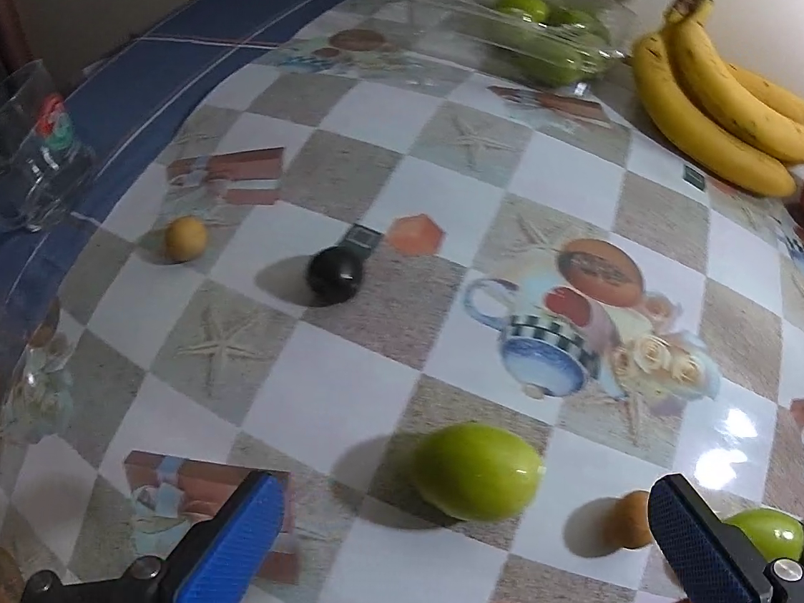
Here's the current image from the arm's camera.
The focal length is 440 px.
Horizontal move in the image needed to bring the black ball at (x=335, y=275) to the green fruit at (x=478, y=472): right.
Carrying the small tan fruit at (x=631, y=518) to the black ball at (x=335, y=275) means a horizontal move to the left in the frame.
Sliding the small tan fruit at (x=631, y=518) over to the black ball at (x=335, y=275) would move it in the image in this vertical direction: up.
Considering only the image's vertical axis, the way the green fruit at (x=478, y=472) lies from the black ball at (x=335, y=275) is down.
